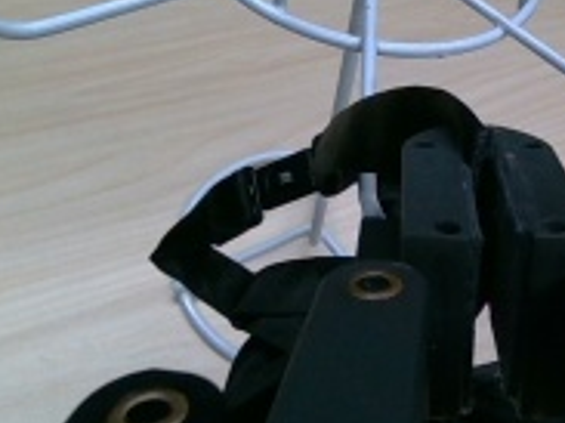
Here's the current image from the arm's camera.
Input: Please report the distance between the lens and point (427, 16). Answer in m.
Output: around 0.484m
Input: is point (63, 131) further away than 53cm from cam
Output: no
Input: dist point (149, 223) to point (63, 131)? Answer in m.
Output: around 0.077m
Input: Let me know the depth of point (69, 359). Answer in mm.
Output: around 323mm
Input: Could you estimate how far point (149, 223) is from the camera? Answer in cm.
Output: around 36.6cm
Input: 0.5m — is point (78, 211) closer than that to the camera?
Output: yes
